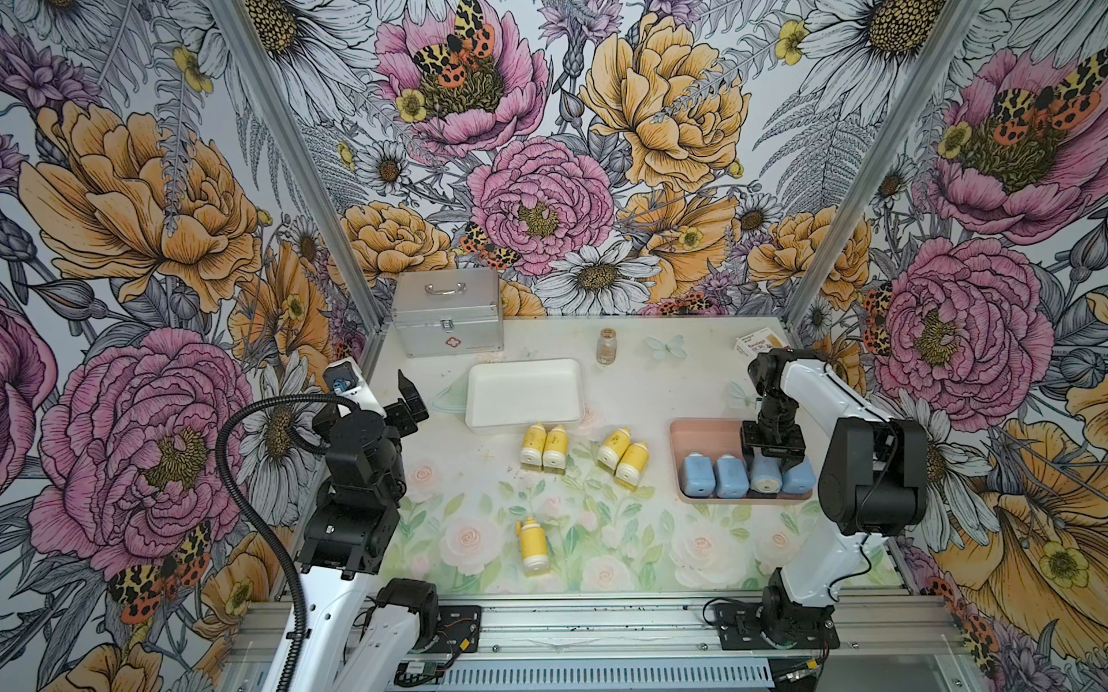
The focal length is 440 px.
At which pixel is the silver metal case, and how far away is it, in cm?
(434, 312), 105.8 cm
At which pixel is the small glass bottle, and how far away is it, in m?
(606, 345), 1.111 m
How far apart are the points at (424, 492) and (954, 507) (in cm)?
98.8
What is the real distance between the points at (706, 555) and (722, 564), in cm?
3.6
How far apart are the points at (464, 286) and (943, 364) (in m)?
0.992
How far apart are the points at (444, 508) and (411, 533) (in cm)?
7.5
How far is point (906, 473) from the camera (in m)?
0.498
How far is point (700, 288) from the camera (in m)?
1.204
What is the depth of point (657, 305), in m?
1.250
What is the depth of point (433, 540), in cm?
85.3
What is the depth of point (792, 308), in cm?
123.5
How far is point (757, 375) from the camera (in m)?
0.811
